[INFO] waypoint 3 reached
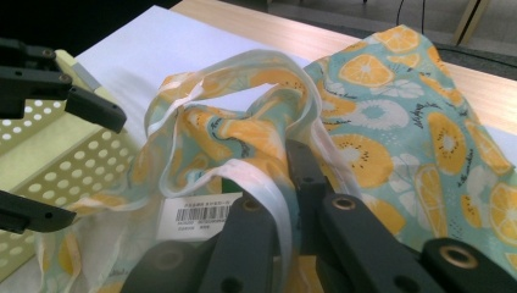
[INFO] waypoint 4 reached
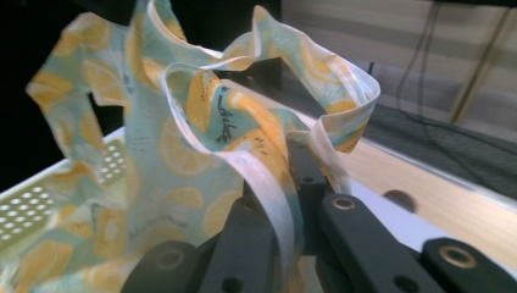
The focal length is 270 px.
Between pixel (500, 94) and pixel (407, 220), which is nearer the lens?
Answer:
Pretty sure it's pixel (407, 220).
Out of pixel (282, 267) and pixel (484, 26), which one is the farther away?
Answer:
Pixel (484, 26), by depth.
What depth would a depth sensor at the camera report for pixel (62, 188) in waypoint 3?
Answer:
It's about 10.2 inches away.
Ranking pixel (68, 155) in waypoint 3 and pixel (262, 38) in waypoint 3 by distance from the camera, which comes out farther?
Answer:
It would be pixel (262, 38) in waypoint 3.
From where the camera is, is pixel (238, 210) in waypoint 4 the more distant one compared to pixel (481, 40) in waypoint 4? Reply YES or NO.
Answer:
NO
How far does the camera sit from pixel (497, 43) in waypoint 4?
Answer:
Estimated at 41.8 inches.
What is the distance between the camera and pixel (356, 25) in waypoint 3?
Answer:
About 58.1 inches from the camera.
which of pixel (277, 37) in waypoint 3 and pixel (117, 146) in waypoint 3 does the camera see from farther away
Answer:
Pixel (277, 37) in waypoint 3 is further.
